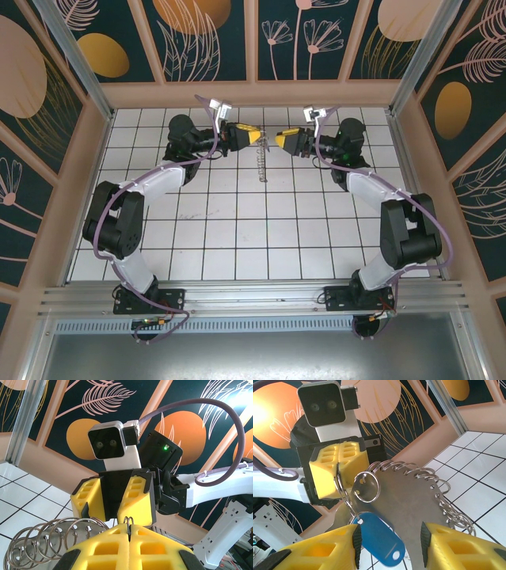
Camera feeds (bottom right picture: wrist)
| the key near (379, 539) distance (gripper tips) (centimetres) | 4.3 |
